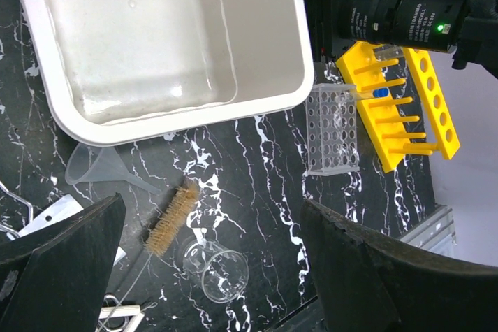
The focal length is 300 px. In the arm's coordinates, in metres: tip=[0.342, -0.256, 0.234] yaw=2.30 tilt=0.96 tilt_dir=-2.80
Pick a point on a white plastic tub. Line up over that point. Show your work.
White plastic tub: at (161, 64)
Where the gripper would land: (120, 180)
Offset right in the picture ~ 0.046 m
Offset up in the picture ~ 0.135 m
Picture right, in the arm's axes = (cos(yaw), sin(yaw)) = (cos(2.30), sin(2.30)) = (-0.666, 0.746)
Picture up, in the arm's axes = (-sin(yaw), cos(yaw)) = (-0.746, -0.666)
Move = offset right * picture right + offset up * picture up = 0.046 * (-0.666, 0.746) + 0.135 * (-0.746, -0.666) = (-0.131, -0.056) m
Goal = tip + move = (0.342, -0.256) + (-0.131, -0.056) = (0.211, -0.312) m
Length of the move = sqrt((-0.131)**2 + (-0.056)**2) = 0.142 m
Lined up to begin with (within 0.02 m)? 0.142 >= 0.02, so no
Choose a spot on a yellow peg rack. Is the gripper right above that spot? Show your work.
Yellow peg rack: at (360, 68)
Where the gripper would land: (120, 180)
Offset right in the picture ~ 0.369 m
Offset up in the picture ~ 0.174 m
Picture right, in the arm's axes = (cos(yaw), sin(yaw)) = (cos(2.30), sin(2.30)) = (-0.666, 0.746)
Picture up, in the arm's axes = (-sin(yaw), cos(yaw)) = (-0.746, -0.666)
Move = offset right * picture right + offset up * picture up = 0.369 * (-0.666, 0.746) + 0.174 * (-0.746, -0.666) = (-0.376, 0.159) m
Goal = tip + move = (0.342, -0.256) + (-0.376, 0.159) = (-0.034, -0.097) m
Length of the move = sqrt((-0.376)**2 + 0.159**2) = 0.408 m
Lined up (within 0.02 m)? 0.408 >= 0.02, so no
